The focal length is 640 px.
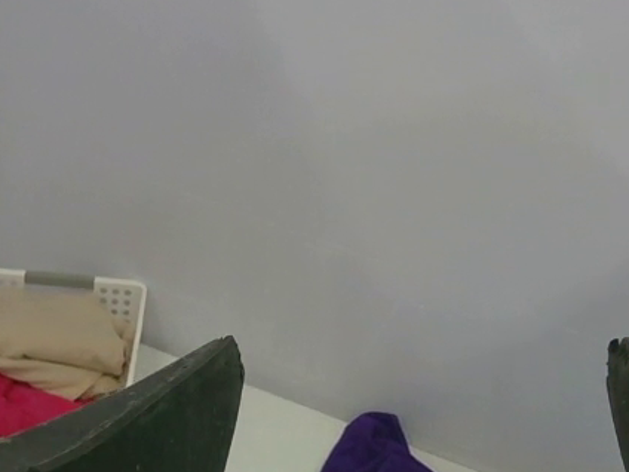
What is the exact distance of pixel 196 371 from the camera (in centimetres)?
12.4

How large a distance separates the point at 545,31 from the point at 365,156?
0.750ft

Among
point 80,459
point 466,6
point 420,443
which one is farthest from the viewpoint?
point 420,443

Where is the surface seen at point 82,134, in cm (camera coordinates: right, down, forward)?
(-27.0, -11.9, 83.4)

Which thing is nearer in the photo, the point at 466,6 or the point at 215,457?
the point at 215,457

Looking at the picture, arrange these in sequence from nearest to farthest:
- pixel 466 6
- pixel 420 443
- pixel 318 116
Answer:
1. pixel 466 6
2. pixel 318 116
3. pixel 420 443

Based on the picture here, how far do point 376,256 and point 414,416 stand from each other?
23.2cm

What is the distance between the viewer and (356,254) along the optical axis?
0.767 meters

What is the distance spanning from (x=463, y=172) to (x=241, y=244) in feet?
0.960

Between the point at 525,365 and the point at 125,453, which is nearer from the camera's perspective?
the point at 125,453

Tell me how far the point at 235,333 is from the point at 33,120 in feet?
1.156

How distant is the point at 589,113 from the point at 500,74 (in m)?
0.097

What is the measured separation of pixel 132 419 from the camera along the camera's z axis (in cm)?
10.0

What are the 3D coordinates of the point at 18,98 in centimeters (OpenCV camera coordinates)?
(-34.4, -16.1, 84.5)

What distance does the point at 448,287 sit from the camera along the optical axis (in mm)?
740

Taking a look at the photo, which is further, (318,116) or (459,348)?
(459,348)

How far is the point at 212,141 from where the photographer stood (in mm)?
776

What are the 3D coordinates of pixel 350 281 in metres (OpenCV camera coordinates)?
(0.047, 0.055, 0.783)

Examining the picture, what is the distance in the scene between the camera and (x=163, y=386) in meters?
0.113

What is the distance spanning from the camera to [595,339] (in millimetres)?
697

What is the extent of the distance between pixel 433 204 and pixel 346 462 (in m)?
0.329

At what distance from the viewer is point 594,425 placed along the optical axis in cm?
73.7

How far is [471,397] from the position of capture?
78.4 centimetres
